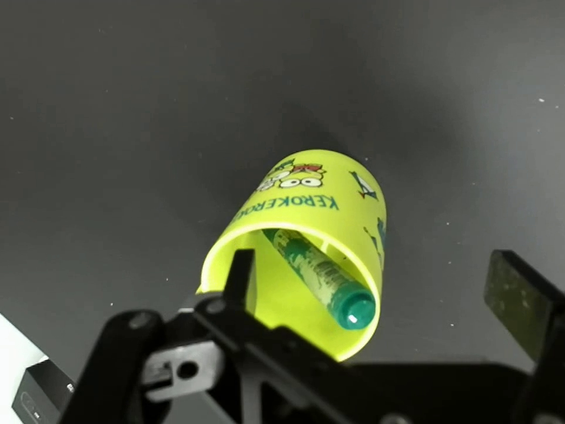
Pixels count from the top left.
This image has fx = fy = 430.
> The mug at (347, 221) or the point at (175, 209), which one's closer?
Should be the mug at (347, 221).
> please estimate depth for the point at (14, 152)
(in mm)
The point at (14, 152) sits about 329 millimetres away.
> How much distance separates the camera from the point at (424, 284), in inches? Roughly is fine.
That's 12 inches.
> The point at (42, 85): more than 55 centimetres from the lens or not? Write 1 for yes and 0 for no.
0
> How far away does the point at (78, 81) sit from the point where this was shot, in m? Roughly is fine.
Maybe 0.29 metres.
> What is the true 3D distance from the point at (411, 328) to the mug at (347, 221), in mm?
About 153 millimetres apart.
